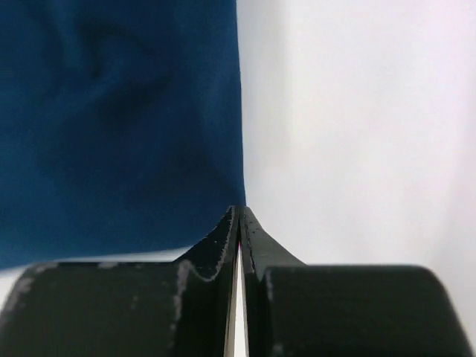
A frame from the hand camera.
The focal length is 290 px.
which way to nudge the arm for the navy t-shirt near (119, 126), left or right
A) left B) right
-> A)
